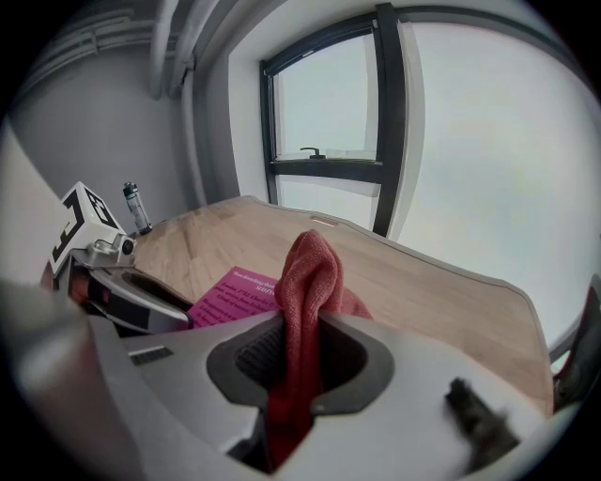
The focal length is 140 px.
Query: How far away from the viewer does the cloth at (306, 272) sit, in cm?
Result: Its depth is about 9.6 centimeters.
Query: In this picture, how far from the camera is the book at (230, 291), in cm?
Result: Somewhere near 14.3 centimeters.
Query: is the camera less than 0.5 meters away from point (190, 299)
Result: yes
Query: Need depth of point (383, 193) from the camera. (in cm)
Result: Depth: 57.5 centimeters.
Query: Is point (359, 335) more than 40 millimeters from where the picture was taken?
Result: yes
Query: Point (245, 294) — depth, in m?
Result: Point (245, 294) sits about 0.141 meters away.
